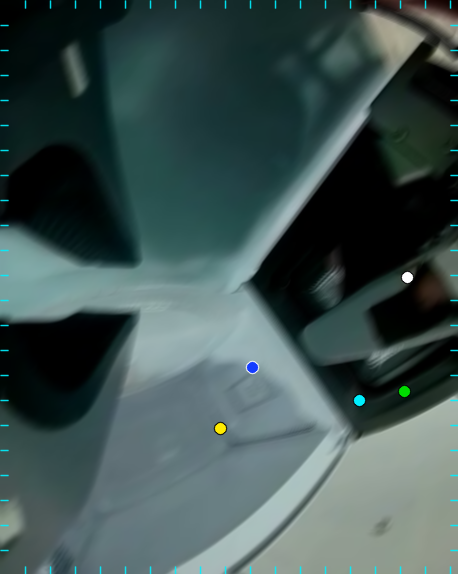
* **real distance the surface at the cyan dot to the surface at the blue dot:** 18 centimetres
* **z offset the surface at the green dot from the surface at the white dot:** 7 centimetres
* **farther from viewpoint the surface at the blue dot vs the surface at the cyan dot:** The surface at the blue dot
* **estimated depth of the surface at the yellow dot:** 37 centimetres
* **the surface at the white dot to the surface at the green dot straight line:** 16 centimetres
